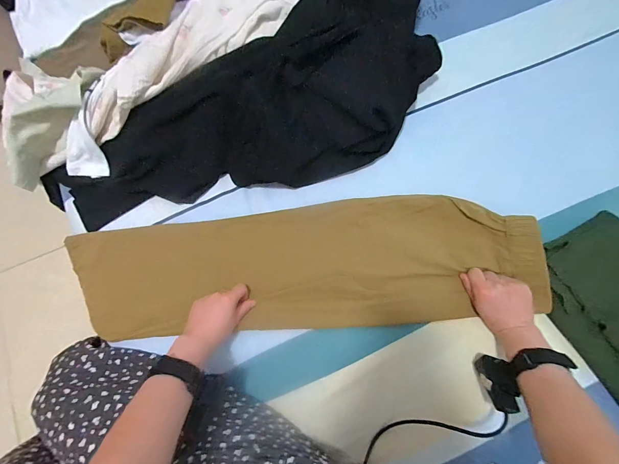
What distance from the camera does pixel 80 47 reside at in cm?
61.8

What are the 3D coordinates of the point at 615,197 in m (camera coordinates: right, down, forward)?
(0.544, -0.061, 0.514)

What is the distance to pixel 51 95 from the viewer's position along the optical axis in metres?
0.49

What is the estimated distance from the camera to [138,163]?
0.53m

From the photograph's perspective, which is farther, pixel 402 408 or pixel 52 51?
pixel 52 51

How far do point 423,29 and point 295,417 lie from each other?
80.0 cm

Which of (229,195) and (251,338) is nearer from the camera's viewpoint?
(251,338)

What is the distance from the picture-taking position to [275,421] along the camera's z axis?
44.8 cm

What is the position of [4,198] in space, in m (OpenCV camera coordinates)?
(-1.185, -0.130, 1.128)

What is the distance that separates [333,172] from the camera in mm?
537

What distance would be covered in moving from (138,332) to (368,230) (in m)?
0.42

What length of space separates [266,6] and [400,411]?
2.254 feet

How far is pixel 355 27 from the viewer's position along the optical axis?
1.639ft

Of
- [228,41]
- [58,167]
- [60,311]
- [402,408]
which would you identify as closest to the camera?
[402,408]

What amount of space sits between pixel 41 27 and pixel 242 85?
0.55 meters

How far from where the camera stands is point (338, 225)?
502mm

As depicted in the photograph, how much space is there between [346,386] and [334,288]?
0.16 meters

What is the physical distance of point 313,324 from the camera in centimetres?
49.6

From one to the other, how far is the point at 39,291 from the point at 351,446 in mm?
1467

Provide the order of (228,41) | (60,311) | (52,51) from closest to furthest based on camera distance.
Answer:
(228,41)
(52,51)
(60,311)

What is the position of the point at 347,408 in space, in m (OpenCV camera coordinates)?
(0.060, 0.279, 0.459)

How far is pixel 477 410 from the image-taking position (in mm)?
431

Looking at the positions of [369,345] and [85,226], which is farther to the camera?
[85,226]
